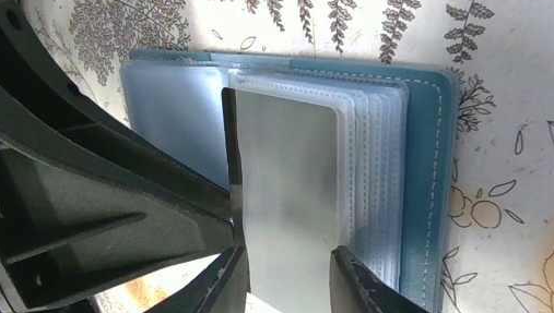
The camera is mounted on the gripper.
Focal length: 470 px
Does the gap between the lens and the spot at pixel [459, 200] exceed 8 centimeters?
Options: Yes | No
Yes
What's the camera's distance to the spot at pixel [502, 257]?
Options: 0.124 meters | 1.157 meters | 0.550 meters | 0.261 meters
0.124 meters
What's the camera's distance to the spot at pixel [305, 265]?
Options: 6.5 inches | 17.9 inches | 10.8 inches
6.5 inches
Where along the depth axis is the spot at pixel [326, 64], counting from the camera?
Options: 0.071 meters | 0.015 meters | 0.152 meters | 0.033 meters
0.152 meters
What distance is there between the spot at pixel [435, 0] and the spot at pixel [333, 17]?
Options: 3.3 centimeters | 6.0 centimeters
3.3 centimeters
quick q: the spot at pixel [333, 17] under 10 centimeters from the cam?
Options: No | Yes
No
